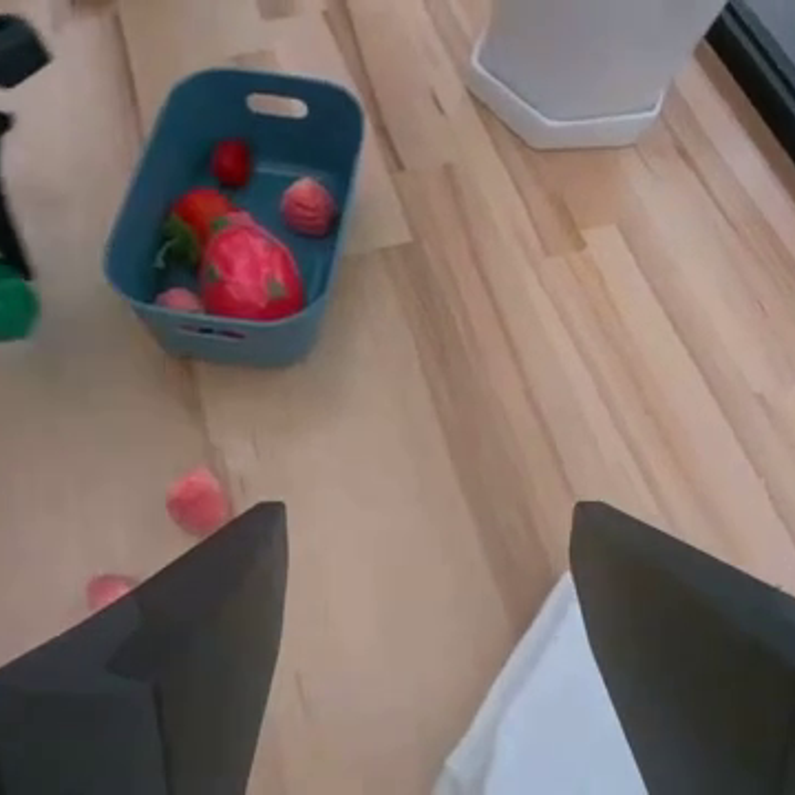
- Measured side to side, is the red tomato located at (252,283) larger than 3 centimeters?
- yep
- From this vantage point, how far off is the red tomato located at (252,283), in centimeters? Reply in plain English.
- Relative to the camera, the red tomato located at (252,283) sits at a depth of 33.5 centimeters.
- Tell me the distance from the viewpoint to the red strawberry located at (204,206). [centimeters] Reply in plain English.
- The red strawberry located at (204,206) lies at roughly 36.8 centimeters from the camera.
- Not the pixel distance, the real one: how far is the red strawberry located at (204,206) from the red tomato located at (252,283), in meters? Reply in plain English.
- The red tomato located at (252,283) lies at a distance from the red strawberry located at (204,206) of about 0.064 meters.
